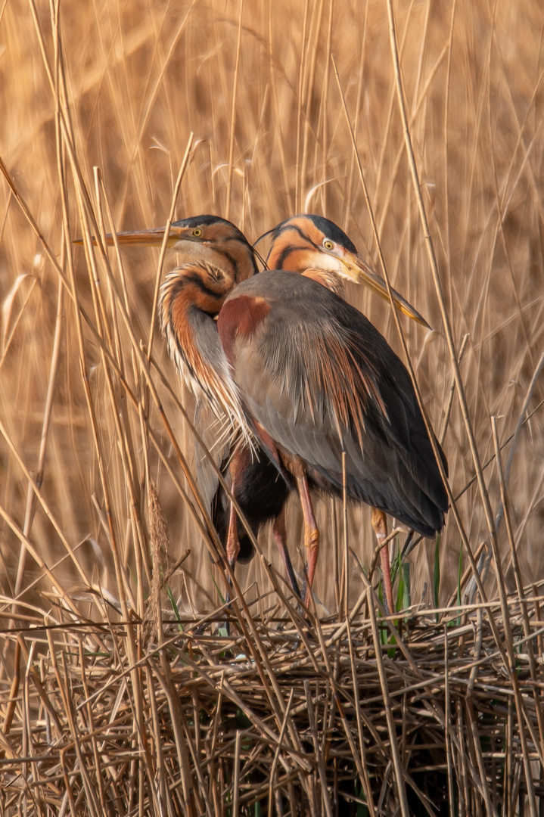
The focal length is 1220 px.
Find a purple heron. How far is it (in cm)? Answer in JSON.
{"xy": [298, 379], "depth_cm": 139.8}
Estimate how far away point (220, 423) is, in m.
1.572
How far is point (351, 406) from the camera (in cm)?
139.9
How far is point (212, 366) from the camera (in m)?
1.473
